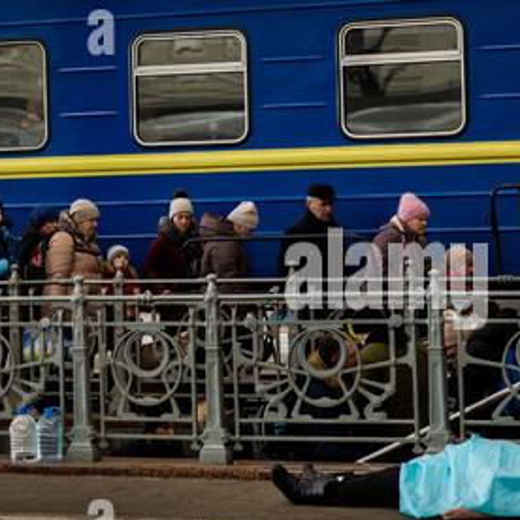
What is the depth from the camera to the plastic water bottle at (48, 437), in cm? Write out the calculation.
Edges: (49, 406), (51, 461)
Actual size across the line of sight: about 36.1 cm
Size in the image = sqrt((51 - 49)^2 + (461 - 406)^2) = 55 px
Focal length: about 1980 px
Distance from the camera = focal length * actual size / size in the image = 1980 * 36.1 / 55 = 1299.6 cm
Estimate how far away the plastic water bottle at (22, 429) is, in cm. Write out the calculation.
Edges: (21, 404), (24, 461)
Actual size across the line of sight: about 37.7 cm
Size in the image = sqrt((24 - 21)^2 + (461 - 404)^2) = 57 px
Distance from the camera = focal length * actual size / size in the image = 1980 * 37.7 / 57 = 1309.6 cm
